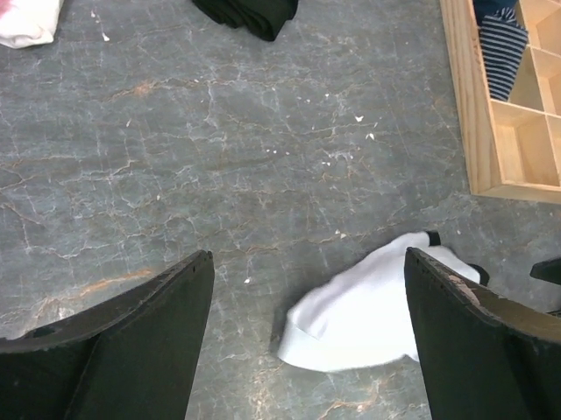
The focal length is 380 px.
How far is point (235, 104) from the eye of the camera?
385 millimetres

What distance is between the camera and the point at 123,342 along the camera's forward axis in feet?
0.264

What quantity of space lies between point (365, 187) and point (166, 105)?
0.219 metres

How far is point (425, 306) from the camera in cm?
11.6

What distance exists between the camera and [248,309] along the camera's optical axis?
339mm

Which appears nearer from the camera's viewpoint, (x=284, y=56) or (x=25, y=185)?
(x=25, y=185)

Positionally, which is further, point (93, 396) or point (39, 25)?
point (39, 25)

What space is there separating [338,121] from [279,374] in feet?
0.887

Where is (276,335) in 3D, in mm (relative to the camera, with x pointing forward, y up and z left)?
(341, -113, 3)

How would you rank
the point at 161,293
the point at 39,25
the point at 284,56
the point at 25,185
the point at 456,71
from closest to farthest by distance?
the point at 161,293 < the point at 25,185 < the point at 39,25 < the point at 284,56 < the point at 456,71

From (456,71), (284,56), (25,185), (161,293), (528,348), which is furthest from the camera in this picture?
(456,71)

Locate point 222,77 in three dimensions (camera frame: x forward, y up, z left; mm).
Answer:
(387, 134, 58)

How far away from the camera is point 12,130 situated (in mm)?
313

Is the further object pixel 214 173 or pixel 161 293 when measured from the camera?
pixel 214 173

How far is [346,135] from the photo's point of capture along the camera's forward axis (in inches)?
16.64

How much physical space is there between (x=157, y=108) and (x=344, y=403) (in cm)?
32.3

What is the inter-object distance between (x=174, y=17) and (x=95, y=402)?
39.5 centimetres

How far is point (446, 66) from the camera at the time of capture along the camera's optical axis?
512mm

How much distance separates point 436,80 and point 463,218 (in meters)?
0.193

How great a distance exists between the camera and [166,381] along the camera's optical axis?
102mm

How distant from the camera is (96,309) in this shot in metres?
0.095

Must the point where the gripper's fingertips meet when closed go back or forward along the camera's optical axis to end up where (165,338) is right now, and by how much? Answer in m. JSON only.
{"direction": "back", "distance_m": 0.047}

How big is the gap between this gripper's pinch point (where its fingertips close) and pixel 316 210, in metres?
0.240

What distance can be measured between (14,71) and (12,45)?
0.022m

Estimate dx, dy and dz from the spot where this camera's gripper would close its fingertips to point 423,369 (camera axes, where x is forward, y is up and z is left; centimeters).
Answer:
(-2.9, -3.3, -3.6)

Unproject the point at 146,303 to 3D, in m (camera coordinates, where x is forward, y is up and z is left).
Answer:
(0.095, -0.023, 0.032)

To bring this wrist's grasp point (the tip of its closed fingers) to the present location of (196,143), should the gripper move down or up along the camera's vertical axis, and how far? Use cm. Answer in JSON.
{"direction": "up", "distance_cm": 8.2}
